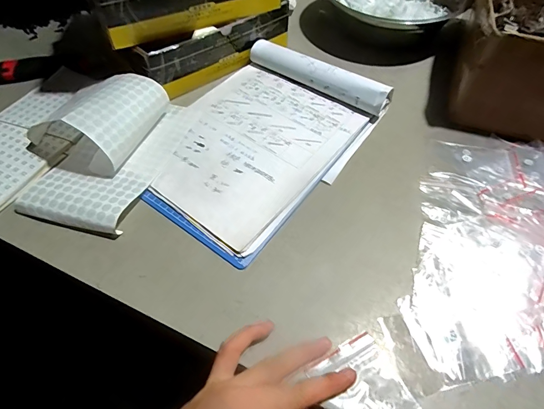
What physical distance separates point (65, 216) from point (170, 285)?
0.457 feet

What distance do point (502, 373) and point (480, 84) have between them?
32.9 cm

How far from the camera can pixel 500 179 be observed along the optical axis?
0.425 m

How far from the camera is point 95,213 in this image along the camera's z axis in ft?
1.193

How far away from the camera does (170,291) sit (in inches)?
13.21

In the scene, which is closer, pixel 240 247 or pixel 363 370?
pixel 363 370

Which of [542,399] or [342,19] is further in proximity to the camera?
[342,19]

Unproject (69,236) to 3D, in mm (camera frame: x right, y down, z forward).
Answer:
(-218, 34, 376)

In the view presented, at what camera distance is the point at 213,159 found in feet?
1.420

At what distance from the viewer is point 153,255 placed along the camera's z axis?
1.171 ft

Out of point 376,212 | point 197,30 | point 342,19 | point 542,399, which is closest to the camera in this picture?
point 542,399

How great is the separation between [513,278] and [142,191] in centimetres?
39.7

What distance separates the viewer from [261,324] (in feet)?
1.010

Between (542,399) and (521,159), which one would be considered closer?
(542,399)

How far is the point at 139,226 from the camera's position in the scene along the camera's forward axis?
379 millimetres

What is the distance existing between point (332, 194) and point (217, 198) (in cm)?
13.4

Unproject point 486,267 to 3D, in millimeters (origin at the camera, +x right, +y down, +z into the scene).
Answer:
(216, 63, 351)

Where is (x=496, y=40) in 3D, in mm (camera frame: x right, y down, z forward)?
(254, -185, 395)

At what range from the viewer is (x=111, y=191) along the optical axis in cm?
38.8

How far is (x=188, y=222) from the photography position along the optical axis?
0.383 m

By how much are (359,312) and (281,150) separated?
215 mm

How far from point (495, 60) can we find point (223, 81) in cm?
35.4

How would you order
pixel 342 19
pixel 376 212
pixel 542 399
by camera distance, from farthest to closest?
pixel 342 19, pixel 376 212, pixel 542 399
